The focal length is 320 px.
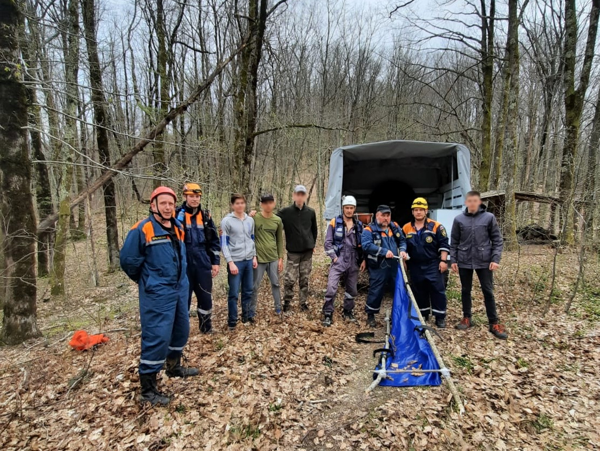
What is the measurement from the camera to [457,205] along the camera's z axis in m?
6.68

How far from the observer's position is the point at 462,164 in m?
6.43

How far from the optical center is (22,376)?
3.74 meters

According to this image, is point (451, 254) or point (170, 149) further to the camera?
point (170, 149)

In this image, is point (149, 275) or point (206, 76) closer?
point (149, 275)

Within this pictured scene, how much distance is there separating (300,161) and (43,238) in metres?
11.7

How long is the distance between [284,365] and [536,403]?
2587 mm

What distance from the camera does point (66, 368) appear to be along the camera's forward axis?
3953 millimetres

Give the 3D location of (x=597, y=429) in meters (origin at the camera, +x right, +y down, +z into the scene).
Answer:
(2.48, 1.70, 2.64)

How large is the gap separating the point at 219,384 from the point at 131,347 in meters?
1.78

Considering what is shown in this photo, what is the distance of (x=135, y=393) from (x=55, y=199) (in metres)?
14.9

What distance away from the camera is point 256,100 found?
24.5 feet

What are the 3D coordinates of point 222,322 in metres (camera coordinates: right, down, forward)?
(-1.29, 1.62, 5.27)

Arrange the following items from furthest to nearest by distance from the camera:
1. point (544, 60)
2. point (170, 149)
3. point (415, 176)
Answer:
point (544, 60) → point (170, 149) → point (415, 176)

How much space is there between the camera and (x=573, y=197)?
5.89 metres

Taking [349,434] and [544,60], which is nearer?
[349,434]

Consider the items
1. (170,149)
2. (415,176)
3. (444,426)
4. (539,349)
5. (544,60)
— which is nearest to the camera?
(444,426)

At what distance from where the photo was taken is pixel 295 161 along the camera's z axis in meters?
16.1

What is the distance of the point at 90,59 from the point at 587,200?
466 inches

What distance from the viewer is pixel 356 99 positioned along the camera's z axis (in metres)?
16.3

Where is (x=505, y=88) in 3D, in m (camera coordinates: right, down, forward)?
(6.92, -4.61, 10.66)

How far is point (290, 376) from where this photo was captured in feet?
11.9

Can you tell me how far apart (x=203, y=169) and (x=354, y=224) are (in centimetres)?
743
